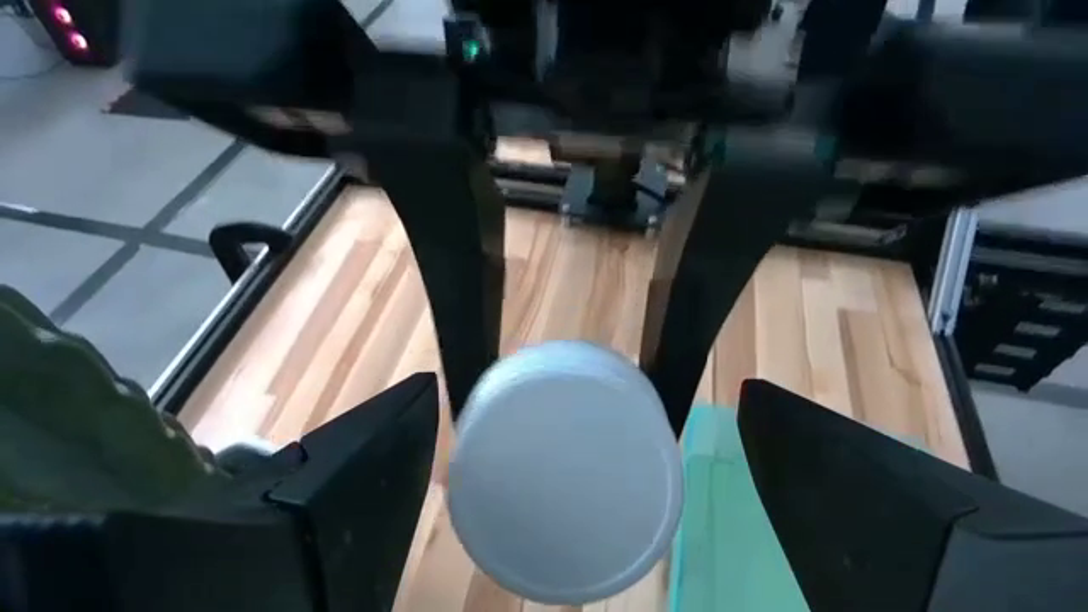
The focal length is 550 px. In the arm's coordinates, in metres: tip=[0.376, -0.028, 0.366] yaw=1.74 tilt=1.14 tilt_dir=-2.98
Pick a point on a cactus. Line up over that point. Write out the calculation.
Cactus: at (96, 453)
Where the gripper would land: below the image
Offset right in the image ~ -0.183 m
Offset up in the image ~ 0.045 m
Image right, in the arm's axes = (cos(yaw), sin(yaw)) = (cos(1.74), sin(1.74)) = (-0.168, 0.986)
Image up, in the arm's axes = (-sin(yaw), cos(yaw)) = (-0.986, -0.168)
Move = offset right * image right + offset up * image up = -0.183 * (-0.168, 0.986) + 0.045 * (-0.986, -0.168) = (-0.014, -0.188) m
New position = tip + move = (0.376, -0.028) + (-0.014, -0.188) = (0.362, -0.216) m
Distance to move = sqrt((-0.014)**2 + (-0.188)**2) = 0.189 m
Lined up already (within 0.02 m)? 0.189 >= 0.02, so no
